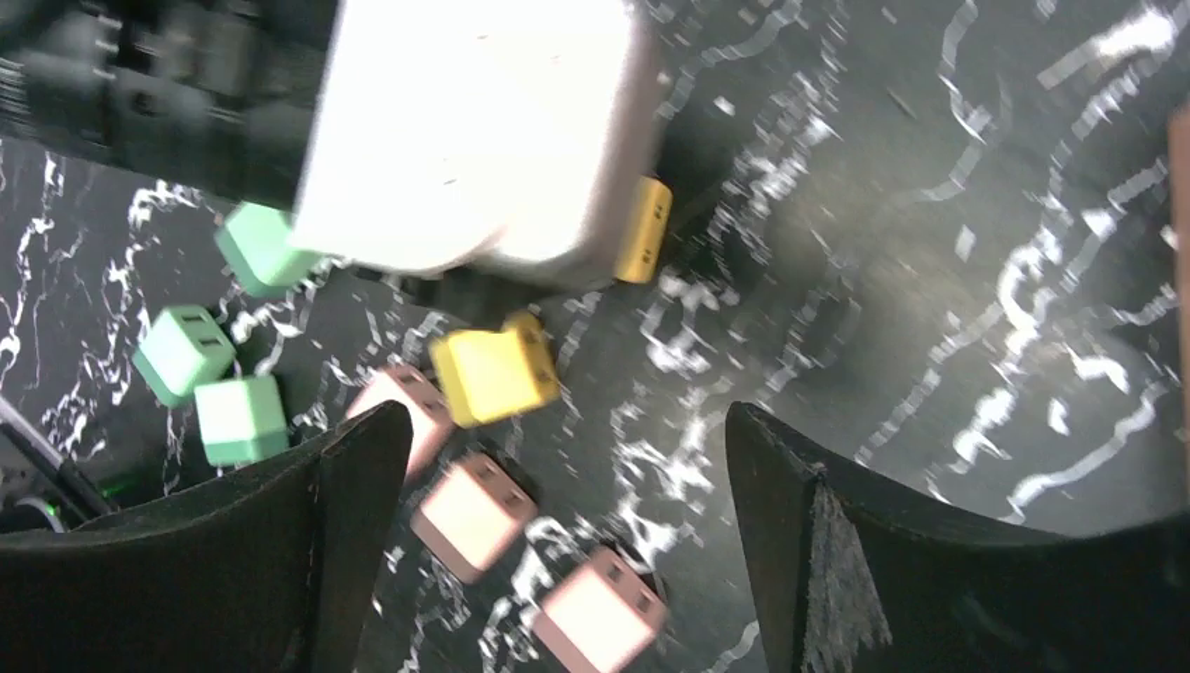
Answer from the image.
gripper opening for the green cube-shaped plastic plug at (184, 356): 5.4 centimetres
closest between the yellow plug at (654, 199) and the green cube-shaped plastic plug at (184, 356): the yellow plug
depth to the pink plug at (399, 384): 28.8 centimetres
